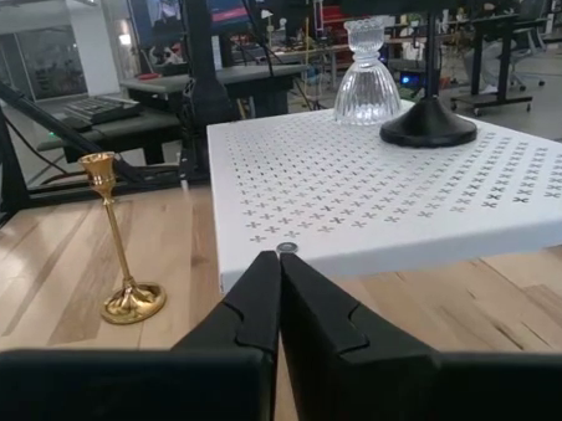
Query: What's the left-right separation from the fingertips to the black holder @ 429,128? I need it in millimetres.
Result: Right by 129 mm.
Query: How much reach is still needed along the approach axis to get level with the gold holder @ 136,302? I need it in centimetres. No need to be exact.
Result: Around 25 cm.
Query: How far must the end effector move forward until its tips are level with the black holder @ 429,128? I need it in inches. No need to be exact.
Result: Around 8 in.
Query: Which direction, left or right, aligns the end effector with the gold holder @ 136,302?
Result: Left.
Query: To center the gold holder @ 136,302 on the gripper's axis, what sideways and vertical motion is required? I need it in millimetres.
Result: Left by 119 mm, down by 187 mm.
